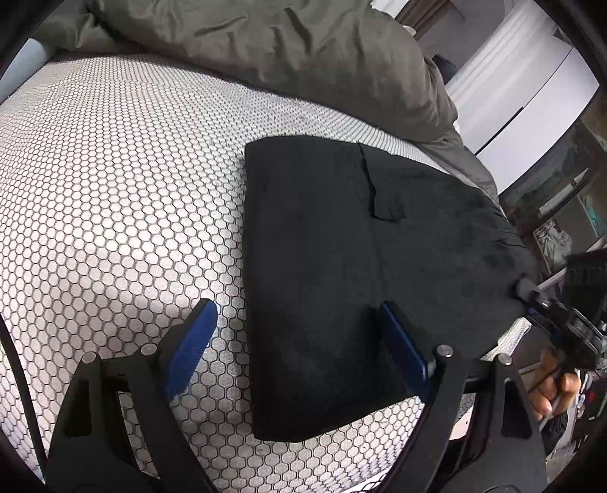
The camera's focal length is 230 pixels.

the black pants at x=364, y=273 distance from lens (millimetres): 143
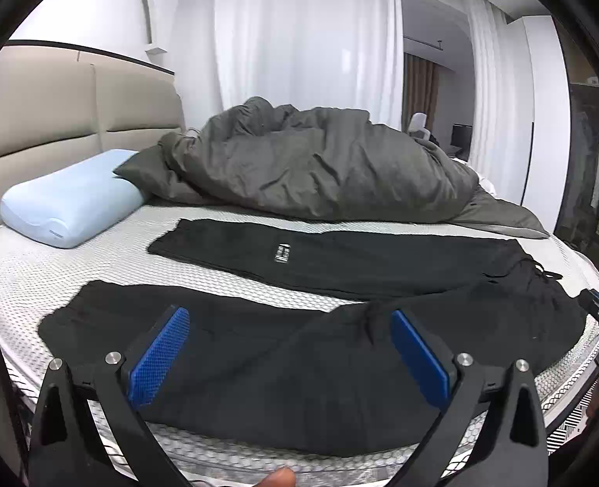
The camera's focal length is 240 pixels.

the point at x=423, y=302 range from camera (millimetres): 313
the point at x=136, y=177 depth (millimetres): 662
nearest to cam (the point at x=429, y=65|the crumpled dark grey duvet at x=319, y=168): crumpled dark grey duvet at x=319, y=168
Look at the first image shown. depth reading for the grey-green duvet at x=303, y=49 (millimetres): 403
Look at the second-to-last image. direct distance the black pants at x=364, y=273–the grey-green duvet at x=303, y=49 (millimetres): 532
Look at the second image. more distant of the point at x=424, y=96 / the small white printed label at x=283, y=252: point at x=424, y=96
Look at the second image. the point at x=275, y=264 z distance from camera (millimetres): 453
